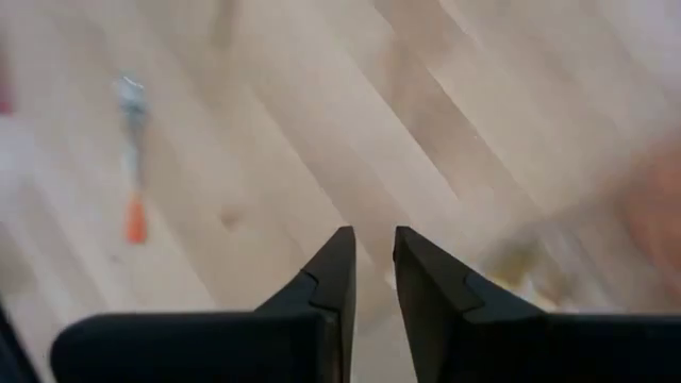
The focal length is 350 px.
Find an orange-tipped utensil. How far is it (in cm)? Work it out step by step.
Position in the image: (131, 89)
Edge pixels: (130, 75), (139, 243)
Size in the image = √((139 - 130)² + (243 - 75)²) = 168 px
Physical size ≈ 16.9 cm
Depth = focal length × physical size / size in the image = 350 × 16.9 / 168 = 35.2 cm
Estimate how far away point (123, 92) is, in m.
0.346
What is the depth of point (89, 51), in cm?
35.7
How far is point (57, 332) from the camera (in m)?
0.332
